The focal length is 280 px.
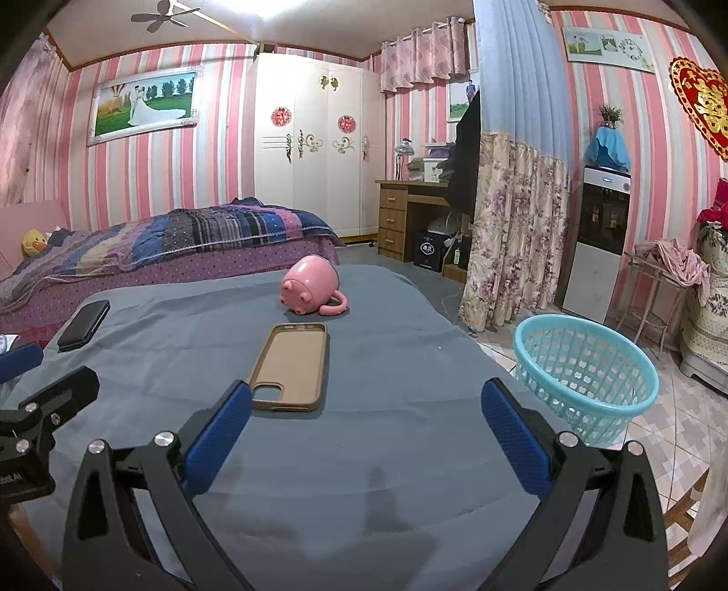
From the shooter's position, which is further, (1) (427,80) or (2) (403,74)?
(2) (403,74)

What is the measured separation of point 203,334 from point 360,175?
2.984 metres

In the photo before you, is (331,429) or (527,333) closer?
(331,429)

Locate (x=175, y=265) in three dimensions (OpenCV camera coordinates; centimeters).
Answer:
(-81.6, -14.4, 100.6)

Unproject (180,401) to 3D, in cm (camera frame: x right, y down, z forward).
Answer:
(-18.5, 10.3, 22.3)

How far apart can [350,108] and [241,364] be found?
3.158 metres

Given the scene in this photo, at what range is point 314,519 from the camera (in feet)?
0.455

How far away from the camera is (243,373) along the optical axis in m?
0.275

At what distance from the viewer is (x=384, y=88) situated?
261.1 centimetres

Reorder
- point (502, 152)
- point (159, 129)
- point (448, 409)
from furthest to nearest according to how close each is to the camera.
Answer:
1. point (159, 129)
2. point (502, 152)
3. point (448, 409)

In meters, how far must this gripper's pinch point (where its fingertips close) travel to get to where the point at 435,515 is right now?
0.118

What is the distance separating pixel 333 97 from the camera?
2.423 meters

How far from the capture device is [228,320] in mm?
378

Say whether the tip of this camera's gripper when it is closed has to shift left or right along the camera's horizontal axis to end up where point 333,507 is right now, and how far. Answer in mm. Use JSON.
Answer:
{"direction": "left", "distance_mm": 22}

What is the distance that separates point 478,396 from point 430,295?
5.202ft

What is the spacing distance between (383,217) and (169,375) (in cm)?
252.1

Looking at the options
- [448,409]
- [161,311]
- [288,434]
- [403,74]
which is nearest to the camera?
[288,434]

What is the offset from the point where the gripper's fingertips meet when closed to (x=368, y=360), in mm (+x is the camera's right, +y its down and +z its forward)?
(3, 32, 179)

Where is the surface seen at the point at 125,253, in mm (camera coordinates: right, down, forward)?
(-1037, -194, 874)

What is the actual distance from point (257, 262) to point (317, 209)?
174.0 centimetres

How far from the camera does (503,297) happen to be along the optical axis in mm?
1262

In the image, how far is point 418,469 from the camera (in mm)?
179

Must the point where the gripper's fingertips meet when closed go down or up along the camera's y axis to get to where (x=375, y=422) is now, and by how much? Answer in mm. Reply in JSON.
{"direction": "down", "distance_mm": 70}

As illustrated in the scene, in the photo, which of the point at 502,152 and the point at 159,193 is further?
the point at 159,193

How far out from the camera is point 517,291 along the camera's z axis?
1305 mm

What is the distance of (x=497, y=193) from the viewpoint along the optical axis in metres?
1.008

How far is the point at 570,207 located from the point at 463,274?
100.0 centimetres
